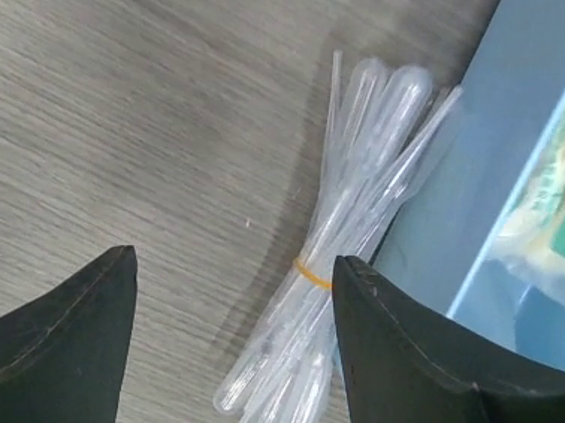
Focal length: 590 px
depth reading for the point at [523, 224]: 20.4 cm.
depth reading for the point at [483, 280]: 25.0 cm.
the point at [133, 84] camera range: 21.1 cm.
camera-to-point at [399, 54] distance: 22.4 cm.
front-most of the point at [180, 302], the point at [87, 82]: The point at [87, 82].
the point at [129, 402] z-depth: 25.0 cm.
